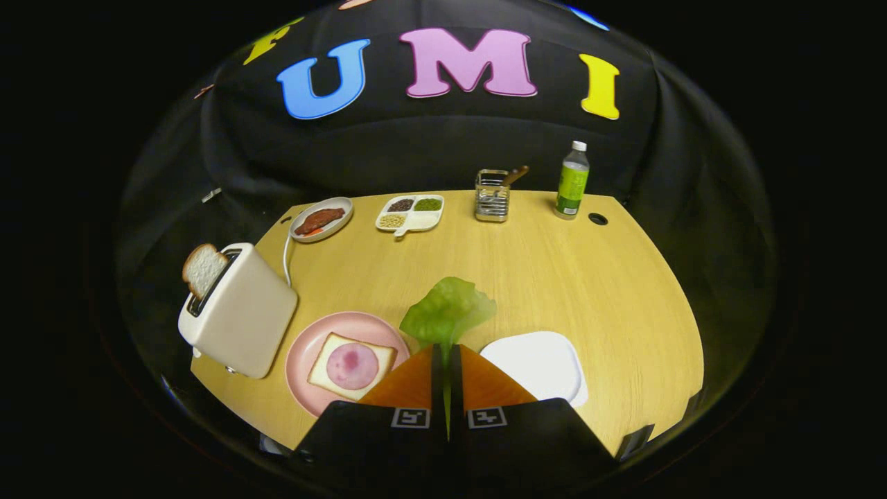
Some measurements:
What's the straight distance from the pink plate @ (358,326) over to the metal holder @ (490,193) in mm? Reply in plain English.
The direct distance between the pink plate @ (358,326) and the metal holder @ (490,193) works out to 394 millimeters.

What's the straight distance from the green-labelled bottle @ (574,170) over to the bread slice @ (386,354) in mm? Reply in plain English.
The direct distance between the green-labelled bottle @ (574,170) and the bread slice @ (386,354) works out to 521 millimeters.

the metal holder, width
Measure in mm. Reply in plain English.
In reality, the metal holder is 75 millimeters wide.

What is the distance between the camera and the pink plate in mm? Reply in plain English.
The pink plate appears at a camera distance of 307 millimeters.

